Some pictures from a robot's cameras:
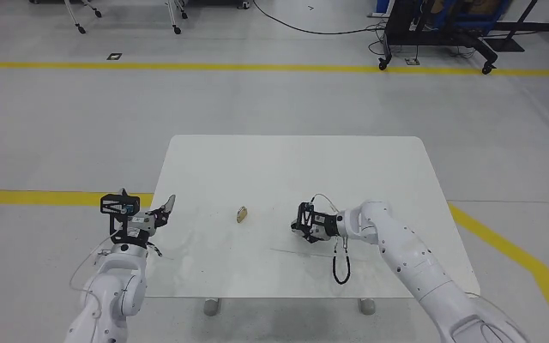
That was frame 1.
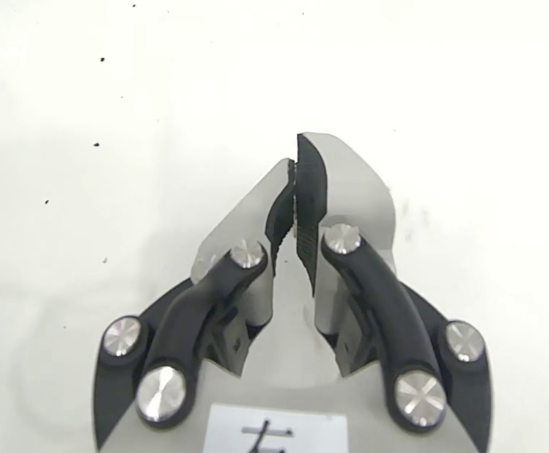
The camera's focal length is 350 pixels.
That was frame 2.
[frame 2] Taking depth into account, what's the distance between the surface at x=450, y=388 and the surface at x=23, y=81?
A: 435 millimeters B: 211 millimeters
B
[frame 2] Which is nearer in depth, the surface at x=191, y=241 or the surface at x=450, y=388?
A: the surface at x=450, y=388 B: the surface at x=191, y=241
A
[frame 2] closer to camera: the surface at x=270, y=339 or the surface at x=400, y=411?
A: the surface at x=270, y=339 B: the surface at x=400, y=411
B
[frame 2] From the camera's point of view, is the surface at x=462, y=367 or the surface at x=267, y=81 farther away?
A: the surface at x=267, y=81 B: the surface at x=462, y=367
A
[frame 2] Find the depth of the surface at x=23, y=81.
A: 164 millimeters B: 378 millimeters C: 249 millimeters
A
